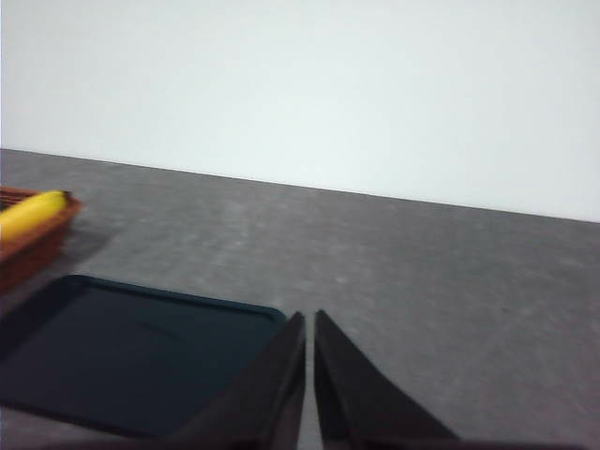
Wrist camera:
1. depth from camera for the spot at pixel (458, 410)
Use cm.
About 35.1cm.
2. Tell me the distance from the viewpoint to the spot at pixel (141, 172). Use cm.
About 78.8cm.
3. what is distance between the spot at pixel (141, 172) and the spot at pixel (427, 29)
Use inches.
About 21.5in.
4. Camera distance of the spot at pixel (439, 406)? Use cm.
About 35.3cm.
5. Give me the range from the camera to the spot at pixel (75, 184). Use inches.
About 28.5in.
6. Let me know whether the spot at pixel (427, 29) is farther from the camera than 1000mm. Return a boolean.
False
